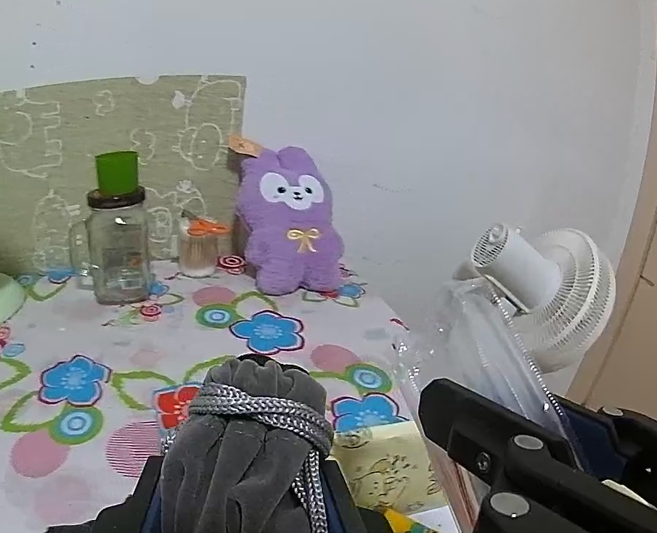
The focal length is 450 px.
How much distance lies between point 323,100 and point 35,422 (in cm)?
58.8

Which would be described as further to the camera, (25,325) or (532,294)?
(532,294)

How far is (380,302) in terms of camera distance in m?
0.610

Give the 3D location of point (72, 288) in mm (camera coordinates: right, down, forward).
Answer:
(-346, 19, 540)

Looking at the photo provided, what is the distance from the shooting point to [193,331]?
47.7 cm

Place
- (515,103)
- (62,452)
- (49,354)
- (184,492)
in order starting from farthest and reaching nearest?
1. (515,103)
2. (49,354)
3. (62,452)
4. (184,492)

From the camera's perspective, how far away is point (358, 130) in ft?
2.326

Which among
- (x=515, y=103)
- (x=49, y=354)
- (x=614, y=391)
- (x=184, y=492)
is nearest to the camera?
(x=184, y=492)

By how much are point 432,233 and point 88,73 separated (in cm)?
64.6

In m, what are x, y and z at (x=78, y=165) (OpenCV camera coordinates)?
(-0.343, -0.159, 0.556)

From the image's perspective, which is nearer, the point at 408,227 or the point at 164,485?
the point at 164,485

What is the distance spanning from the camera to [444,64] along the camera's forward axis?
72.1cm

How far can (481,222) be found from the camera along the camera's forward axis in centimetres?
88.4

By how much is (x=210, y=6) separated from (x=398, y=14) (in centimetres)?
30.0

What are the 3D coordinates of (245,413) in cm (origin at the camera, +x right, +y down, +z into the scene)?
(-1.9, 3.5, 10.0)

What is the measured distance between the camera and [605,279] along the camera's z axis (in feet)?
2.228

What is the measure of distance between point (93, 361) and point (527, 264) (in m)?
0.675

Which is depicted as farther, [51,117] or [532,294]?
[532,294]

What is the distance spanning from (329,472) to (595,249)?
78.7 centimetres

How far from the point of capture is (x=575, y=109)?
2.854ft

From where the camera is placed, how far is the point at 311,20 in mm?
611

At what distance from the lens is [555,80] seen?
0.821 m

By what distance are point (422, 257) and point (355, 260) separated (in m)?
0.149
